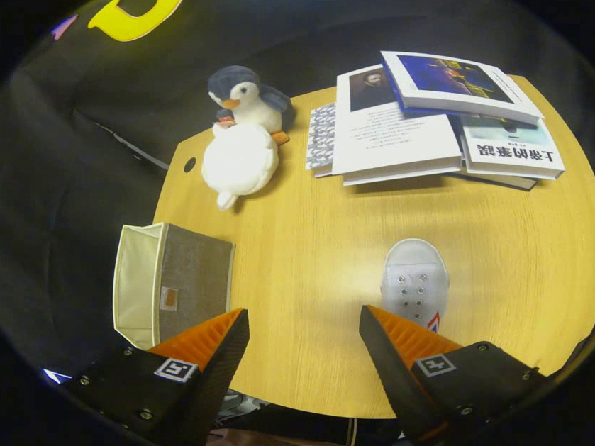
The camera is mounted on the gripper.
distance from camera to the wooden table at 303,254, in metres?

0.378

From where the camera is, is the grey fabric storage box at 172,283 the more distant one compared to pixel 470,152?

Yes.

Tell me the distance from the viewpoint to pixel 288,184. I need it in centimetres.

43.7

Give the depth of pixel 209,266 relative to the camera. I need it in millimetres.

383

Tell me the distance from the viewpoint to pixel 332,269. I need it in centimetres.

34.9

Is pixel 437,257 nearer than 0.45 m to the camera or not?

Yes.

